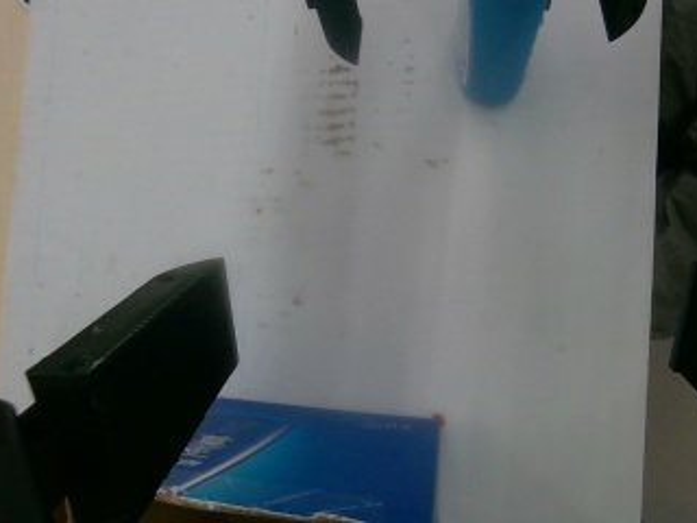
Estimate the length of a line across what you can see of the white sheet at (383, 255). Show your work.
Real size ≈ 49.7 cm
Endpoints: (12, 242), (650, 265)
Size in pixels = √((650 - 12)² + (265 - 242)²) = 638 px
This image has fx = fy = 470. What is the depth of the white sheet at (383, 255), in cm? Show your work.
Depth = focal length · real size / size in pixels = 470 · 49.7 / 638 = 36.6 cm
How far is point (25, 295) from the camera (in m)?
0.38
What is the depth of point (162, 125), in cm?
37.4
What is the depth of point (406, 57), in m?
0.36
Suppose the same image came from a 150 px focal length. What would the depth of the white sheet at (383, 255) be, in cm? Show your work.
Depth = focal length · real size / size in pixels = 150 · 49.7 / 638 = 11.7 cm
